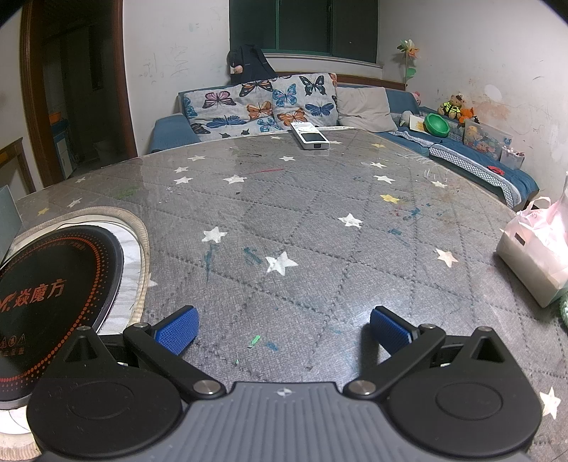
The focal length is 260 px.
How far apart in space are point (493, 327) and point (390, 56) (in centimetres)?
355.2

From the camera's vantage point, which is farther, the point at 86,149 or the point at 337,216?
the point at 86,149

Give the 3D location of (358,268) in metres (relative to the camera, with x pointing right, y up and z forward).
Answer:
(0.055, -0.016, 0.189)

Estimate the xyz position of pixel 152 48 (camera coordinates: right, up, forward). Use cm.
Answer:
(-90.6, 136.9, 127.2)

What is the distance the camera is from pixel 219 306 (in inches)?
6.40

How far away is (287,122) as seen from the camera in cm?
169.1

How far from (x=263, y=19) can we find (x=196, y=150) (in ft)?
8.67

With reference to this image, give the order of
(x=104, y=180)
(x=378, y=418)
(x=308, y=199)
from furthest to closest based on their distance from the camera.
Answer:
(x=104, y=180) > (x=308, y=199) > (x=378, y=418)

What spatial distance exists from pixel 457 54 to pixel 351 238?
2.92 meters

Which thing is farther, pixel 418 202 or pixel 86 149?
pixel 86 149

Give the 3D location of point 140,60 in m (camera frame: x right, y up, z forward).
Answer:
(-0.989, 1.285, 1.286)

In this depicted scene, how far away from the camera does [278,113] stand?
165.4cm

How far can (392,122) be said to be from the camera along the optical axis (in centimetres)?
203.6

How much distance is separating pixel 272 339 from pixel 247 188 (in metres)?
0.20

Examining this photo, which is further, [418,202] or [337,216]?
[418,202]

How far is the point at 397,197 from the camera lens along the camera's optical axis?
283 millimetres

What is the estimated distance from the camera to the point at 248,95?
5.090 feet

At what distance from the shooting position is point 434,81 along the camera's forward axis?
2.09 meters

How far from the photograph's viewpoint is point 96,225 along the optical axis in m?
0.25

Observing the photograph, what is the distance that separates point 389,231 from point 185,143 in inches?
41.59

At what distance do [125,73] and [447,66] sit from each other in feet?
9.55

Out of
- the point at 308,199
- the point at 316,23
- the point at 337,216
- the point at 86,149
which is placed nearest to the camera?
the point at 337,216

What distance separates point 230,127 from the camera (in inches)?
60.71
